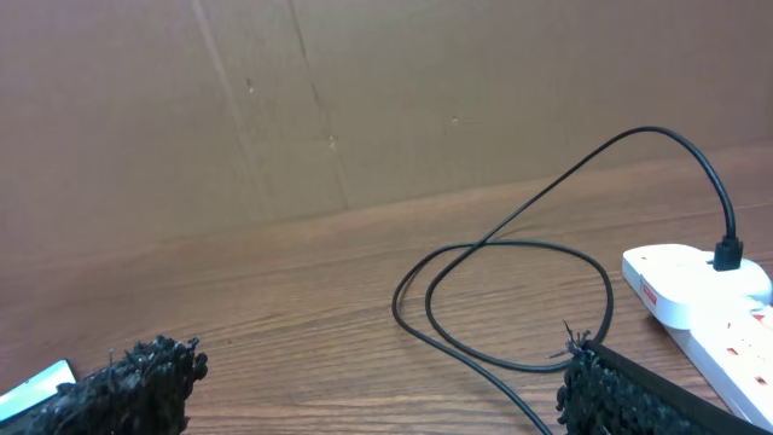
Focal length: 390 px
The gripper needs to line up with the white adapter near (709, 303); what side-to-side move does that take (inches)? Round it. Leave out the unit. Use signs: + is right.
=> 8
How far forward is the white adapter near (709, 303), measured from the fingertips along where the gripper points (inches)? Round it. Leave out the unit.
=> 5
